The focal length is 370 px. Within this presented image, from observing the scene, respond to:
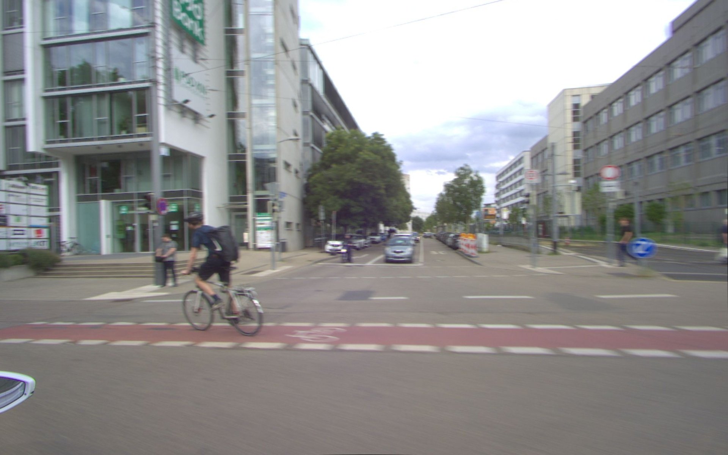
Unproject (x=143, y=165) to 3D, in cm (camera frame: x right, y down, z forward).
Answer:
(-1516, -453, 2552)

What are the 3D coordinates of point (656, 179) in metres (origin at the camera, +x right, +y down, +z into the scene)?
(34.97, -6.36, 44.57)

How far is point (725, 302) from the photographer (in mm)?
7373

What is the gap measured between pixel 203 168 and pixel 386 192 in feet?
52.8

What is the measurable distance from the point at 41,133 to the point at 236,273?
26669 mm

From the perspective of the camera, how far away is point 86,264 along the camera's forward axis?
17.1 metres

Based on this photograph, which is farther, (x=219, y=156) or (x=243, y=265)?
(x=219, y=156)

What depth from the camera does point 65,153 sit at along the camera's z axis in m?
25.3

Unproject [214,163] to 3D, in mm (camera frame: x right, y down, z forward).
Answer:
(-10986, -4948, 27260)

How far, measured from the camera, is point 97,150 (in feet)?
81.9

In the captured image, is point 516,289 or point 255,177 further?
point 255,177

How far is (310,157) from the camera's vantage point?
38928 millimetres

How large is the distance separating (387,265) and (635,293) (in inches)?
466

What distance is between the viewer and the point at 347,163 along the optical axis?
103ft

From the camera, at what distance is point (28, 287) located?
13.5m

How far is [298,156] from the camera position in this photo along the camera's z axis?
32248mm

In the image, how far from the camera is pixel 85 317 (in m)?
7.84

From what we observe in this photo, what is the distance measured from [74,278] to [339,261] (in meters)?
12.4

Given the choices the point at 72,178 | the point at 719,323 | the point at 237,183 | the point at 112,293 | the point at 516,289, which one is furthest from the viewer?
the point at 237,183

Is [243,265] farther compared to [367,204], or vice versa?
[367,204]

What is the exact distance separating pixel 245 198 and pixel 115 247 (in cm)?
937

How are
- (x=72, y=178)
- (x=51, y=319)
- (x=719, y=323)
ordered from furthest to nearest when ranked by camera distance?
(x=72, y=178)
(x=51, y=319)
(x=719, y=323)

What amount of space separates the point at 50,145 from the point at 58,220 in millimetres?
5348
